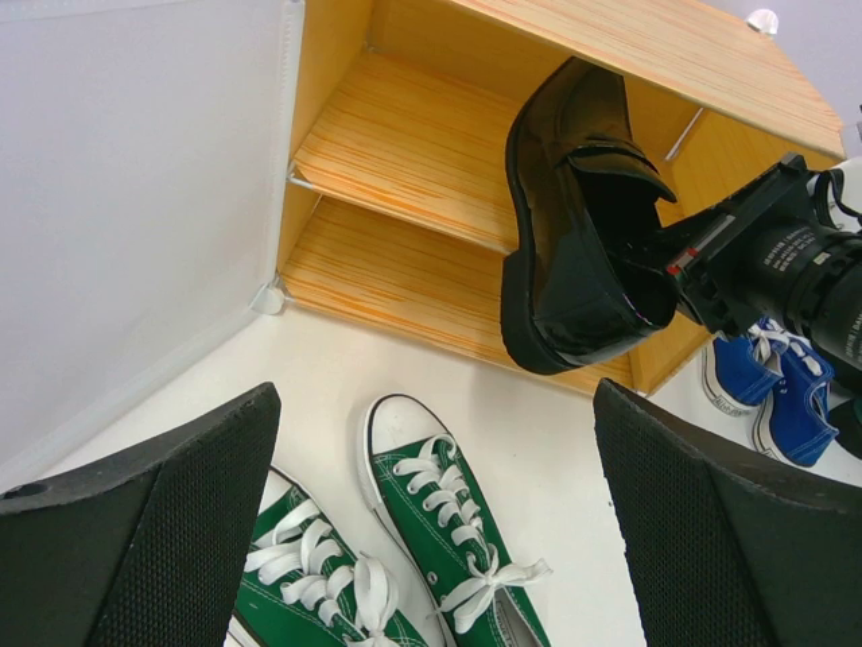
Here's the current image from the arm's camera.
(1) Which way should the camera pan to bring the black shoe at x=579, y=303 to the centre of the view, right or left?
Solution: right
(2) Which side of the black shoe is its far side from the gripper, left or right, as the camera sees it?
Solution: right
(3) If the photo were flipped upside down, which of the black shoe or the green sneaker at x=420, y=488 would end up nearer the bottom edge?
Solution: the black shoe
